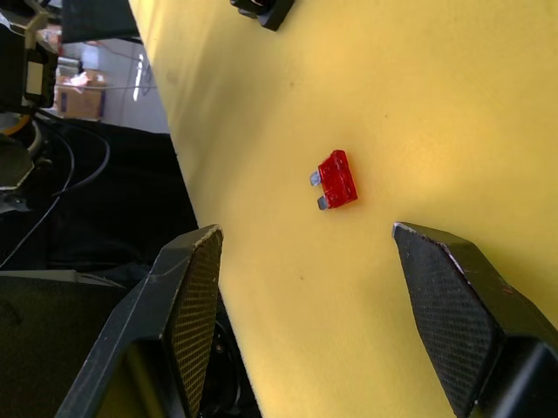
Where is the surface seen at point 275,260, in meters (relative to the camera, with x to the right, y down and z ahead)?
(-0.002, 0.024, 0.158)

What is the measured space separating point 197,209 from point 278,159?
104mm

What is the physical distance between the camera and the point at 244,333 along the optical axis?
18.5 centimetres

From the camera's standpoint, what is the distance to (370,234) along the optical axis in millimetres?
113

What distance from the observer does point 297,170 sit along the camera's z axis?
0.475 ft

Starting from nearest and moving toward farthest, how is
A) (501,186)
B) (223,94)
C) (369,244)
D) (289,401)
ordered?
1. (501,186)
2. (369,244)
3. (289,401)
4. (223,94)

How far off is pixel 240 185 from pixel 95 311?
15.2 cm

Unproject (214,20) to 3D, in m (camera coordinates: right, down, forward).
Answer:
(-0.042, -0.117, 0.213)

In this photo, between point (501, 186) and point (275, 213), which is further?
point (275, 213)

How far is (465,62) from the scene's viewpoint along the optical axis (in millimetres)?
87

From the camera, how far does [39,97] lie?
8.20 inches

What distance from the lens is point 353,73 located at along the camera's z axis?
11.9 centimetres

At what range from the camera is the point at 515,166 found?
7.7 centimetres

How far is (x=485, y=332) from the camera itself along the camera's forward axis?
62 millimetres

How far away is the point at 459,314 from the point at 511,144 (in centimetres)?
4.1

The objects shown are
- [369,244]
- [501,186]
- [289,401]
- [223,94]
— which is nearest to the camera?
[501,186]

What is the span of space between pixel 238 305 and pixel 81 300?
0.133 m

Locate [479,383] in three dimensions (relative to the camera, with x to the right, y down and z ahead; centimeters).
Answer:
(3.7, 3.3, 6.4)

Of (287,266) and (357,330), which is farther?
(287,266)

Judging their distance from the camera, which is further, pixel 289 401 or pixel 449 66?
pixel 289 401

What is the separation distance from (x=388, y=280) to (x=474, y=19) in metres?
0.074

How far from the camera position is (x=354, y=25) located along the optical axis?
119mm

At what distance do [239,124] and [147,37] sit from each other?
0.787 feet
